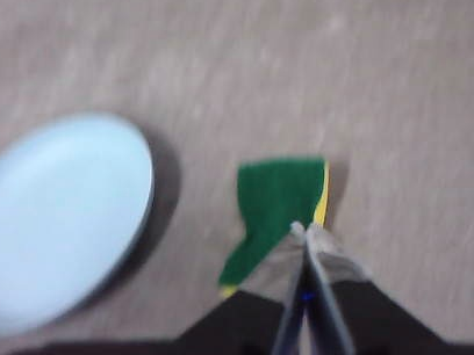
Lateral shift needed to align the end effector with the yellow-green sponge at pixel (274, 212)? No need to be exact.
Answer:
Estimate: 21 mm left.
What's the z-distance of the yellow-green sponge at pixel (274, 212) from the camera? No need to be exact.
Answer:
Depth: 357 mm.
